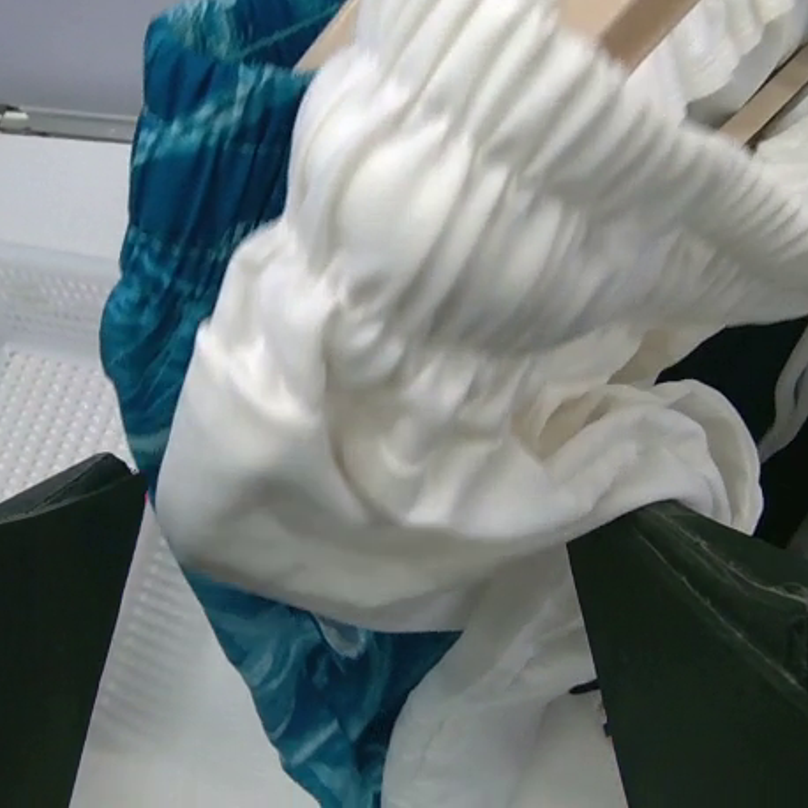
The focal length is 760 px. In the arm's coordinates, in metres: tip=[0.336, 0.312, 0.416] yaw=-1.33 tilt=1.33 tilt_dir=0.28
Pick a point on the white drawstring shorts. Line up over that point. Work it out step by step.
White drawstring shorts: pixel (466, 279)
Where the gripper would land: (348, 474)
Offset right in the picture ≈ 0.023 m
Offset up in the picture ≈ -0.004 m
Picture right, in the arm's axes = (cos(yaw), sin(yaw)) = (cos(-1.33), sin(-1.33)) = (0.238, -0.971)
Picture up, in the arm's axes = (-sin(yaw), cos(yaw)) = (0.971, 0.238)
Move = offset right * picture right + offset up * picture up = 0.023 * (0.238, -0.971) + (-0.004) * (0.971, 0.238) = (0.002, -0.023) m
New position = tip + move = (0.336, 0.312) + (0.002, -0.023) = (0.338, 0.289) m
Length of the move = sqrt(0.002^2 + (-0.023)^2) = 0.023 m
Already lined up (within 0.02 m)? 0.023 >= 0.02, so no
